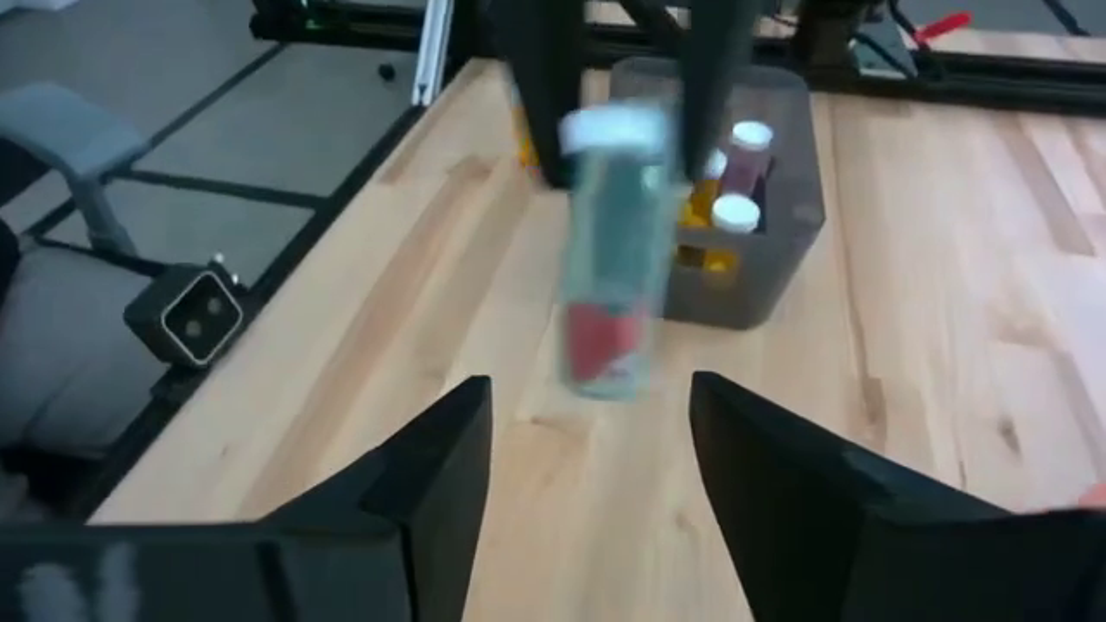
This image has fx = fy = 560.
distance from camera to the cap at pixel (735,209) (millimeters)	323
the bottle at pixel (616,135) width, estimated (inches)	0.8
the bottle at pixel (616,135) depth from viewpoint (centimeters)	9.8
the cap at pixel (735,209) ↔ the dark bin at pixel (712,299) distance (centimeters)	5.4
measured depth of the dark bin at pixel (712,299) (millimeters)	337
